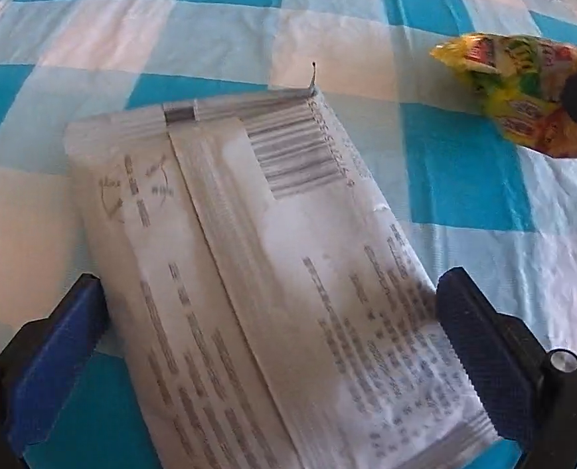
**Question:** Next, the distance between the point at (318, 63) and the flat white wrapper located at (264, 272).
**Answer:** Estimated: 4.1 in.

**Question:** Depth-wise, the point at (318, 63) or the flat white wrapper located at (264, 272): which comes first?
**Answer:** The flat white wrapper located at (264, 272).

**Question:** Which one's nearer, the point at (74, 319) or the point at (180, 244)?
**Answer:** The point at (74, 319) is nearer.

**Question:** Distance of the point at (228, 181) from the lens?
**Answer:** 4.7 in.

